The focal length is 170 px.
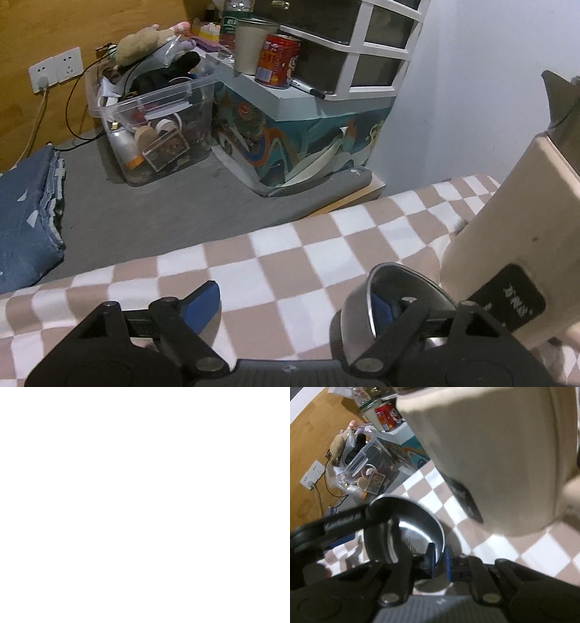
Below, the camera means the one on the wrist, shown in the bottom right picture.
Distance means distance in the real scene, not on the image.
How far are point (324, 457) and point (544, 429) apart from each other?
39.19 inches

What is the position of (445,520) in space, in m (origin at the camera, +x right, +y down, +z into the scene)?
(0.013, 0.019, 0.211)

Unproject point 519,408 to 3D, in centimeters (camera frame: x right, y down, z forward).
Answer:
(3.9, -4.6, 6.5)

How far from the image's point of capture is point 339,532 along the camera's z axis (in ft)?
0.45

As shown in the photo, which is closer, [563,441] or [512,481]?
[563,441]

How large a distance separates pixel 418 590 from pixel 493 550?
0.09 m

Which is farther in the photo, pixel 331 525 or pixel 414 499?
pixel 414 499

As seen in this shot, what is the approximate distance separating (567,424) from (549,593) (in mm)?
89

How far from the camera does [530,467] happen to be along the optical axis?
0.312ft

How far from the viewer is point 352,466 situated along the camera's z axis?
55.3 centimetres

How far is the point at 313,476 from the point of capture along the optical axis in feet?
2.55

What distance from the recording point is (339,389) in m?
0.51

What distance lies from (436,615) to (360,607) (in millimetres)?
26

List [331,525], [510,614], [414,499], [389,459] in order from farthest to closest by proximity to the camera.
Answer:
[389,459] → [414,499] → [331,525] → [510,614]

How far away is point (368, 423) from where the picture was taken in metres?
0.68

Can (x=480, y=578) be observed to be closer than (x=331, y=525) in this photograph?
Yes

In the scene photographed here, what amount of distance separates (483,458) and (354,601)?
10.1 centimetres

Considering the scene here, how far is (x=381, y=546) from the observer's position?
0.18 m

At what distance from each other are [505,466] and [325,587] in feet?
0.38

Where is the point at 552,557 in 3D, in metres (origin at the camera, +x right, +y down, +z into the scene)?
(0.109, 0.048, 0.126)

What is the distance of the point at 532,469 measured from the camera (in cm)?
9.6

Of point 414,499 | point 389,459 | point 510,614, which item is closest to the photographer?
point 510,614

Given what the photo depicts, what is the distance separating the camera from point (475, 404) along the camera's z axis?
0.227 ft
